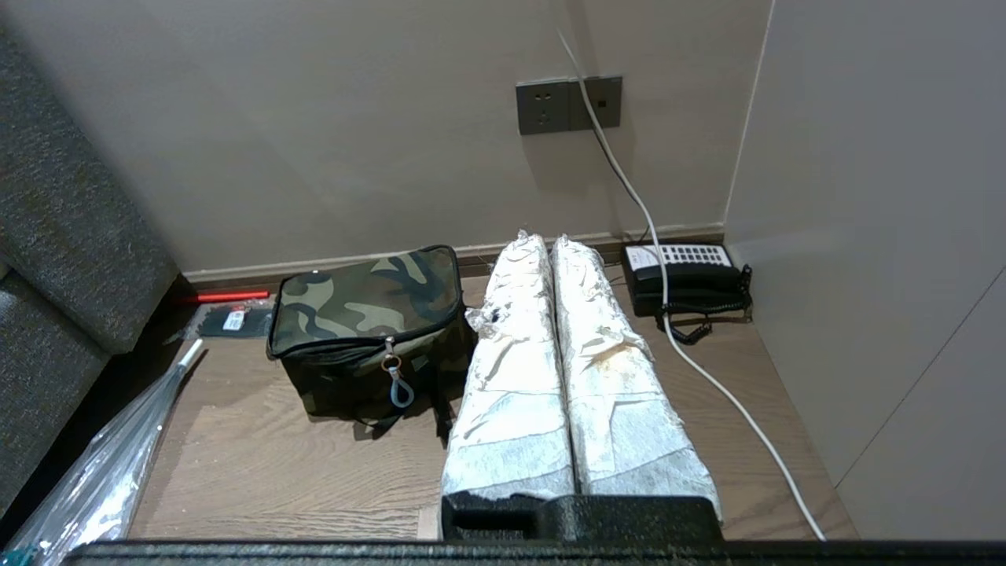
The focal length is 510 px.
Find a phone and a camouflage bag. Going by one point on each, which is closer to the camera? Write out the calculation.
Phone: pixel (707, 284), depth ≈ 93.2 cm
Camouflage bag: pixel (372, 336), depth ≈ 77.7 cm
Depths: 77.7 < 93.2
Closer to the camera: camouflage bag
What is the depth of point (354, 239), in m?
1.044
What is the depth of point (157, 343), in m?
1.047
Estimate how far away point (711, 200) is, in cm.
99.7
